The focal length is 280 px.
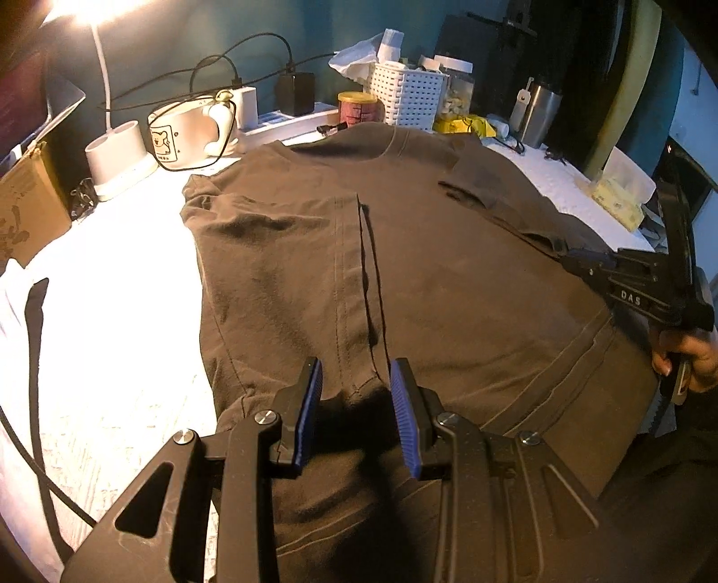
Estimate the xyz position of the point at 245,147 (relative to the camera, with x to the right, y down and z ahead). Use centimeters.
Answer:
(-14.3, -19.3, 29.8)

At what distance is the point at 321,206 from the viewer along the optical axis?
0.765 feet

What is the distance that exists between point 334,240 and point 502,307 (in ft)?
0.458

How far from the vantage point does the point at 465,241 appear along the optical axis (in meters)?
0.229

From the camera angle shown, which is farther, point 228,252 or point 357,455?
point 228,252

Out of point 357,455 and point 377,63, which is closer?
point 357,455

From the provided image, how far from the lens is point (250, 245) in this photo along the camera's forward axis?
7.17 inches

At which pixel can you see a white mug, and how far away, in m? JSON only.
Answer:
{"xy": [180, 135], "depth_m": 0.244}

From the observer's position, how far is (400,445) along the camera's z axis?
128 mm

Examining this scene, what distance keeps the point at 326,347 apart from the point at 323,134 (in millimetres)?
326

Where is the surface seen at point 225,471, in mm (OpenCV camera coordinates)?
(-32, 43, 52)

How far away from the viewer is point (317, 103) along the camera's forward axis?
0.382m

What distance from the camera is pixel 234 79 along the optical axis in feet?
0.844

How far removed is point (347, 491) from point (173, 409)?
0.107m

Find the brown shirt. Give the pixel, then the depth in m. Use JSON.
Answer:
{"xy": [426, 269], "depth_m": 0.204}

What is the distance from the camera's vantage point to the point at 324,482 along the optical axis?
11.2 cm

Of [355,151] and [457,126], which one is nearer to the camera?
[355,151]

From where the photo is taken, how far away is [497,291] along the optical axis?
19.8 centimetres

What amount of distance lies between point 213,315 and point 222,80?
0.352m
